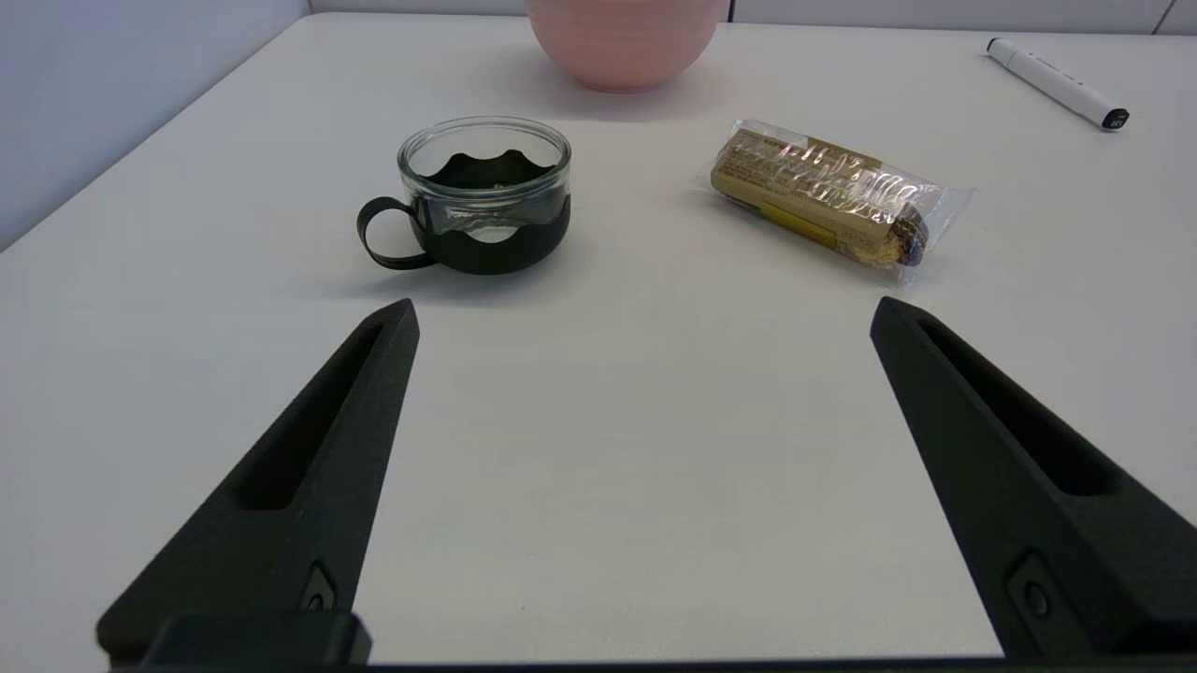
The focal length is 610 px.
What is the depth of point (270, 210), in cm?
32.9
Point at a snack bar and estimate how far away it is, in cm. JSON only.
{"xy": [827, 192], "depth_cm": 29.5}
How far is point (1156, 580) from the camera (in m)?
0.06
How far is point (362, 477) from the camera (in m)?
0.09
